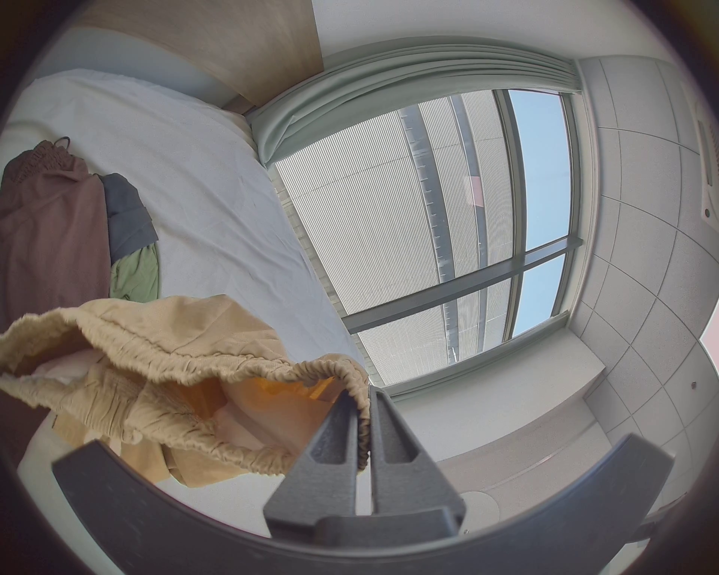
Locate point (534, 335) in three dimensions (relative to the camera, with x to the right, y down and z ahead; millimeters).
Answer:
(2095, 565, 1792)

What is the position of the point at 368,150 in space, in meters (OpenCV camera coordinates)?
(0.053, -0.789, 0.969)

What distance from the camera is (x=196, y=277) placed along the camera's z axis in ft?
1.148

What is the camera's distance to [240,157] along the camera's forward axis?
63.6 centimetres

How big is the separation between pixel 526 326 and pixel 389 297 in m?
1.906

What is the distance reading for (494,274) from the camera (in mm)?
1449

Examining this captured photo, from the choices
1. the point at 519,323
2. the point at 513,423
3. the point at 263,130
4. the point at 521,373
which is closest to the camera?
the point at 263,130

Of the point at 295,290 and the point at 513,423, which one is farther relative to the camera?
the point at 513,423

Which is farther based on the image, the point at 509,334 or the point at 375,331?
the point at 509,334

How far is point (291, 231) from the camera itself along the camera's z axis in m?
1.021

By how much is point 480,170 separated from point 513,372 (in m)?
2.061

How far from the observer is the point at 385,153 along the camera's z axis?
3.246 ft

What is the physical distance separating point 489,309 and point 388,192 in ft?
4.824

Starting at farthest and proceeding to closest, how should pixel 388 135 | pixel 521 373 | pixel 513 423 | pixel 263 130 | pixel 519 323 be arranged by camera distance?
1. pixel 519 323
2. pixel 521 373
3. pixel 513 423
4. pixel 388 135
5. pixel 263 130

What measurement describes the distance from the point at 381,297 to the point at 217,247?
127.5 cm

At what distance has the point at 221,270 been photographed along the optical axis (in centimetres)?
43.4

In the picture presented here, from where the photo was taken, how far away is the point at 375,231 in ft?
4.143

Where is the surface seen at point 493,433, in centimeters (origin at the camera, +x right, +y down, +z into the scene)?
(129.3, 141.2, 136.1)

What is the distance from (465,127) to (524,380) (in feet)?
7.933

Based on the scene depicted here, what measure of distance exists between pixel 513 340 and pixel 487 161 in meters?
1.903

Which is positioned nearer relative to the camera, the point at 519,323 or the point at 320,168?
the point at 320,168

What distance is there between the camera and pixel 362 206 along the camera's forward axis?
45.54 inches

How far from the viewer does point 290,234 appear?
100.5cm
